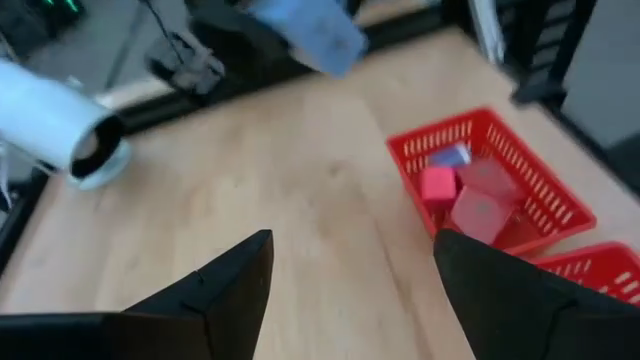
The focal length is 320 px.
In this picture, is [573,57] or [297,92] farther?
[573,57]

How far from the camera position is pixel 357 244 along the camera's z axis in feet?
1.084

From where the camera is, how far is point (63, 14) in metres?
3.650

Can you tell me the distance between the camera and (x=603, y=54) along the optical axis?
151.5 cm

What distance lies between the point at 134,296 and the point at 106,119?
256 millimetres

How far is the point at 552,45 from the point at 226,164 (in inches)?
23.52

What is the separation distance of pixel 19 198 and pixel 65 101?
0.198 meters

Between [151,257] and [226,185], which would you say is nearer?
[151,257]

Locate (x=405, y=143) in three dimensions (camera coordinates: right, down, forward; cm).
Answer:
(8.5, -4.1, 33.3)

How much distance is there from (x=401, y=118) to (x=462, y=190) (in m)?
0.170

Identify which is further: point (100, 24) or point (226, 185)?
point (100, 24)

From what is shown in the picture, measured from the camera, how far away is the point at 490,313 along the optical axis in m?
0.077

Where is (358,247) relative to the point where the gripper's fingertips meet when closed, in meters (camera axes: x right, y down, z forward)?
(0.026, 0.046, 0.219)

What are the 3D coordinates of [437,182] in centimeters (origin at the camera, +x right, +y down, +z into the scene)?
(11.1, -0.1, 31.2)

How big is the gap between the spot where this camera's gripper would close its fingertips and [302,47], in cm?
12.5

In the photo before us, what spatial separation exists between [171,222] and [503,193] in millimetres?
377

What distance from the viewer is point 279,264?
0.337 metres

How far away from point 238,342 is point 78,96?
488 mm

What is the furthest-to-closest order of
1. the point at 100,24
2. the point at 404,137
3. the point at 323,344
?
1. the point at 100,24
2. the point at 404,137
3. the point at 323,344

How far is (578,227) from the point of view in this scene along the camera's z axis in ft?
0.773

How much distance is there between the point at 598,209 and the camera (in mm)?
295

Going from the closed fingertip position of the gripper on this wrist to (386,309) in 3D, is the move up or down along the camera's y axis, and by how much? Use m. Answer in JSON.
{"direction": "down", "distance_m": 0.093}

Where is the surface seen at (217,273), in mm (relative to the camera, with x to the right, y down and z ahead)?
(-24, 20, 74)

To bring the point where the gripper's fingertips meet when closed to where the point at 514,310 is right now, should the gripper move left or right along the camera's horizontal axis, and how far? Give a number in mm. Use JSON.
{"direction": "right", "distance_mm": 31}

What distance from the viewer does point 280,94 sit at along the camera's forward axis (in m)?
0.523

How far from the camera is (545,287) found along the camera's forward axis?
0.065 m

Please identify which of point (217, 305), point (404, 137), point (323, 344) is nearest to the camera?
point (217, 305)
